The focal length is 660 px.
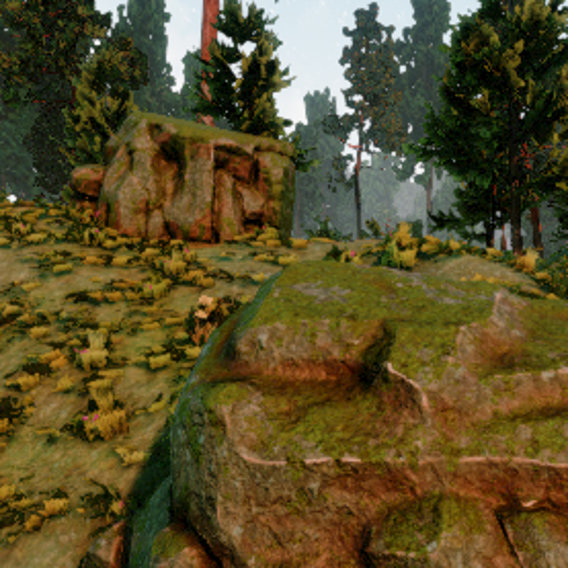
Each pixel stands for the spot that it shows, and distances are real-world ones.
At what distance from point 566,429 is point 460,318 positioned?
104 centimetres

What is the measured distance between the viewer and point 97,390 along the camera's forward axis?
8564 mm

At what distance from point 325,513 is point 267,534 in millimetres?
352

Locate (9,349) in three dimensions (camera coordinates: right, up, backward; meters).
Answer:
(-3.74, -1.00, -9.70)

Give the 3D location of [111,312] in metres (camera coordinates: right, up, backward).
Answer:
(-2.53, -0.52, -10.42)

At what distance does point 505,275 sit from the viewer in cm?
1069

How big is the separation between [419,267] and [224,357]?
7471 mm

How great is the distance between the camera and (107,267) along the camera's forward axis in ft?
38.7

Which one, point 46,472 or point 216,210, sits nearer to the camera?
point 46,472

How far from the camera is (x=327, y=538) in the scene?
143 inches

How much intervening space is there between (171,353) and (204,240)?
5.57 meters

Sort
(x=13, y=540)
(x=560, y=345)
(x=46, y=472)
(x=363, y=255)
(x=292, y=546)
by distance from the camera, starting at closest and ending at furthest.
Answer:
(x=292, y=546) → (x=560, y=345) → (x=13, y=540) → (x=46, y=472) → (x=363, y=255)

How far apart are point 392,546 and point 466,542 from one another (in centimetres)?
41

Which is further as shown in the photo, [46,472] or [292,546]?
[46,472]

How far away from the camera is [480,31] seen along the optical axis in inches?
780

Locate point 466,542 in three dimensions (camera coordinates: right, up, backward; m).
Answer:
(1.01, -1.44, -3.38)

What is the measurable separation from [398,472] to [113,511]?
406cm

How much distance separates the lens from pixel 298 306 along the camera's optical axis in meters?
4.51

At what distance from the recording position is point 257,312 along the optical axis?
4.52 m

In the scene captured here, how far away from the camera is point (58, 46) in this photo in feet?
172

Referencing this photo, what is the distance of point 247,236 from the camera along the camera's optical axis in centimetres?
1378

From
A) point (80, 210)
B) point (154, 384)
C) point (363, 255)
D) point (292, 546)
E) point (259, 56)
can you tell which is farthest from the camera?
point (259, 56)

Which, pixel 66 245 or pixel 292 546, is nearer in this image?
pixel 292 546
